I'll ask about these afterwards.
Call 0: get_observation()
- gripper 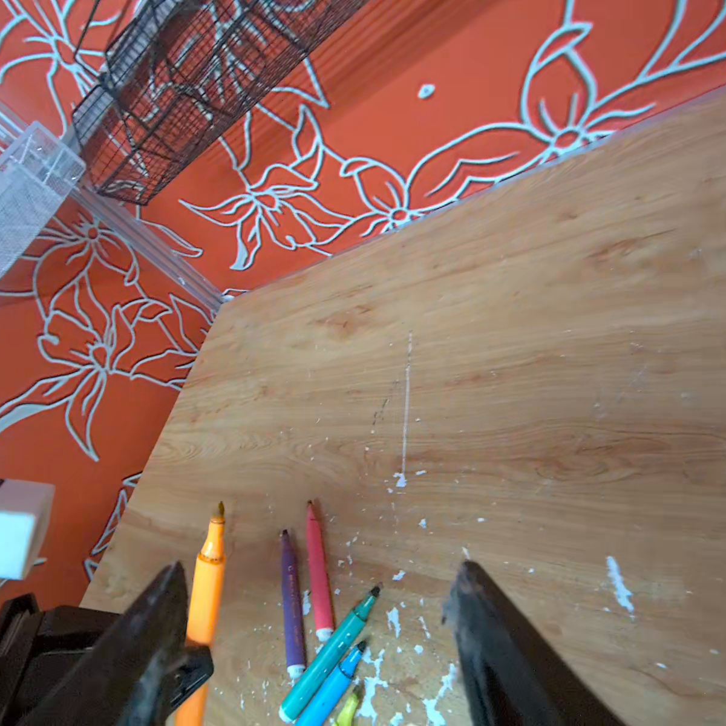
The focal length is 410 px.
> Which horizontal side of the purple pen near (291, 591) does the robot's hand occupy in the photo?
right
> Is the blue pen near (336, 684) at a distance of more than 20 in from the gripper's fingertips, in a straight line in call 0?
no
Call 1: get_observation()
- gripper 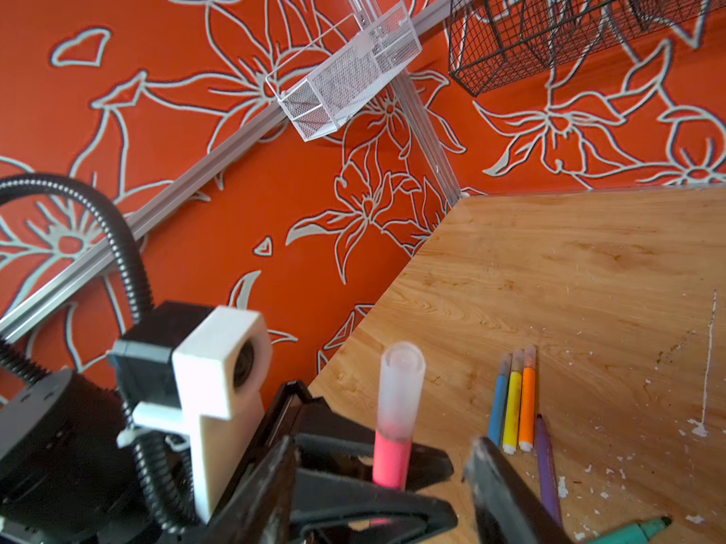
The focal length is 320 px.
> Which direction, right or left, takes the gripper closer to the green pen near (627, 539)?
right
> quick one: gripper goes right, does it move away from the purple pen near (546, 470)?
no
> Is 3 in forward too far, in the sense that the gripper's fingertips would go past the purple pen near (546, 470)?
no
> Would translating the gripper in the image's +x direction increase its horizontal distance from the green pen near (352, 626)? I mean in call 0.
no
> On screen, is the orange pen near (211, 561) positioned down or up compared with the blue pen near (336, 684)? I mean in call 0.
up
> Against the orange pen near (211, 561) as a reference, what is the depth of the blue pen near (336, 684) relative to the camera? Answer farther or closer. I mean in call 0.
farther
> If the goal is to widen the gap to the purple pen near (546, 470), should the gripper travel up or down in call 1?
up
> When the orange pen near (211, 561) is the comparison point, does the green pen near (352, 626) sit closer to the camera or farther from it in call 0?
farther
